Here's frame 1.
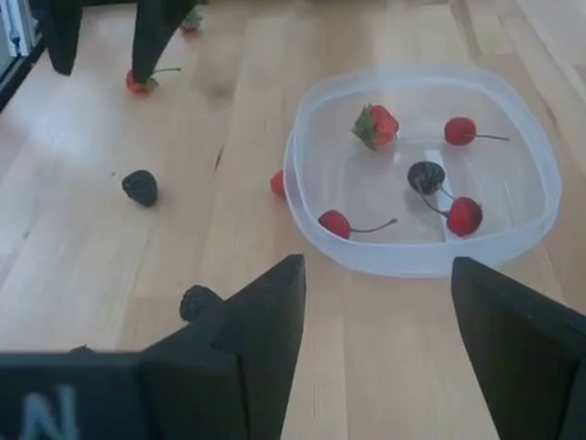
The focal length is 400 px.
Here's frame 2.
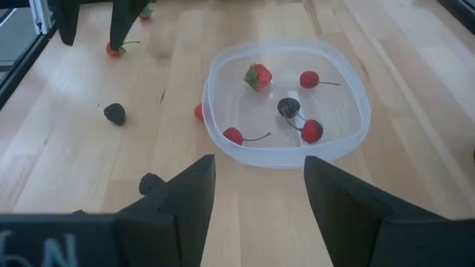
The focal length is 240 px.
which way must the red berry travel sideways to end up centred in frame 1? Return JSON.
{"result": "left"}
